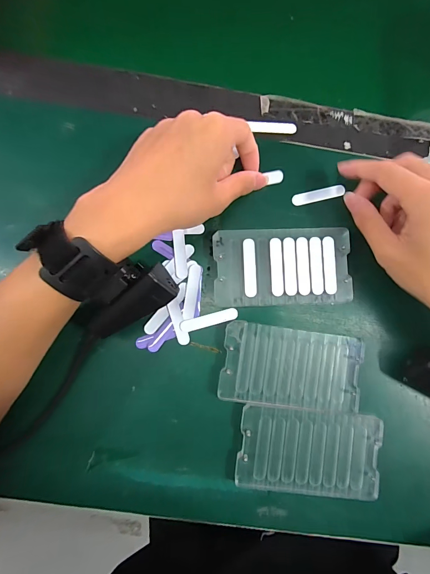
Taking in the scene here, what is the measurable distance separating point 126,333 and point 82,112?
20.7cm

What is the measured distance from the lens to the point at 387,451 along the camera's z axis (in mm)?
257

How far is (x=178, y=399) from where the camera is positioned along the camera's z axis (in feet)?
0.922

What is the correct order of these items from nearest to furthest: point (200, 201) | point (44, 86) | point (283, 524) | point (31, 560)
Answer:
point (200, 201) → point (283, 524) → point (44, 86) → point (31, 560)

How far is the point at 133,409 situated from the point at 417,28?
0.468 m

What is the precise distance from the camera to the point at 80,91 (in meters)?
0.313

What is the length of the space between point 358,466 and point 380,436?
0.032 meters

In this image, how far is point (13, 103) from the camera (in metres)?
0.316

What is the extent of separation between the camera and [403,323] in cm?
27.6

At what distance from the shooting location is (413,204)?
213 mm

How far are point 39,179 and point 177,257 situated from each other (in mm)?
151

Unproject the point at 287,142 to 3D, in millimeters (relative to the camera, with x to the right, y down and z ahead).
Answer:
(71, -137, 298)

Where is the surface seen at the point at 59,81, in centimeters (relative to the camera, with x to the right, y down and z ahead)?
(-13.8, -18.7, 31.5)

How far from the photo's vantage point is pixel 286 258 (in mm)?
276

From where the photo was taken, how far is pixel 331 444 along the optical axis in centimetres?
25.7

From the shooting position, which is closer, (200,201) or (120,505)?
(200,201)

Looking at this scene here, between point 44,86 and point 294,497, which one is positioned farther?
point 44,86

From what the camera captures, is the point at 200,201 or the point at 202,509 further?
the point at 202,509

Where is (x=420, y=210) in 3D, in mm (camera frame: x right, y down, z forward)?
(147, -54, 209)

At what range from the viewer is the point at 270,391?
26.5 cm

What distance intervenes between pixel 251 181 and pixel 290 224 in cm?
5.3

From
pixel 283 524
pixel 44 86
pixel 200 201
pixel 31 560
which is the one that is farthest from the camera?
pixel 31 560

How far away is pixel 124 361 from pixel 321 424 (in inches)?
7.11
